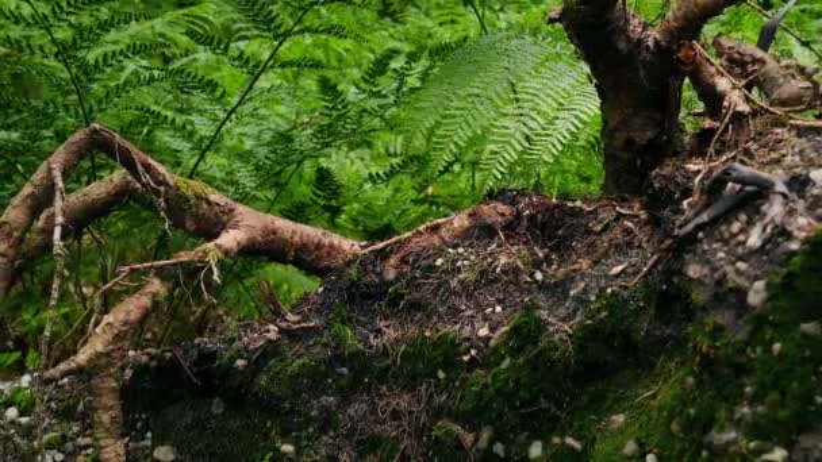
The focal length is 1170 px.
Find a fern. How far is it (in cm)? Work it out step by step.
Location: (502, 110)
Endpoints: (407, 138), (590, 83)
Size in pixels = √((590 − 407)² + (138 − 83)²) = 191 px
Actual size ≈ 48.1 cm
Distance from the camera = focal length × actual size ÷ size in pixels = 1170 × 48.1 ÷ 191 = 294.6 cm
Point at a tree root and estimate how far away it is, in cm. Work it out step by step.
Location: (740, 196)
Endpoints: (673, 233), (787, 188)
Size in pixels = √((787 − 673)² + (233 − 188)²) = 123 px
Actual size ≈ 23.5 cm
Distance from the camera = focal length × actual size ÷ size in pixels = 1170 × 23.5 ÷ 123 = 223.5 cm
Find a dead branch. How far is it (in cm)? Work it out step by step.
Location: (114, 328)
Endpoints: (47, 380), (166, 283)
Size in pixels = √((166 − 47)² + (380 − 283)²) = 154 px
Actual size ≈ 35.2 cm
Distance from the camera = focal length × actual size ÷ size in pixels = 1170 × 35.2 ÷ 154 = 267.4 cm
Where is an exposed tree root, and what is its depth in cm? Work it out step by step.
Location: (711, 84)
Endpoints: (679, 46), (738, 115)
Size in pixels = √((738 − 679)² + (115 − 46)²) = 91 px
Actual size ≈ 20.5 cm
Distance from the camera = focal length × actual size ÷ size in pixels = 1170 × 20.5 ÷ 91 = 263.6 cm
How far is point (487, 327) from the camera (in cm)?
262.4
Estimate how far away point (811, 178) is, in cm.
222.7
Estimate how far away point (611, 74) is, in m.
2.662
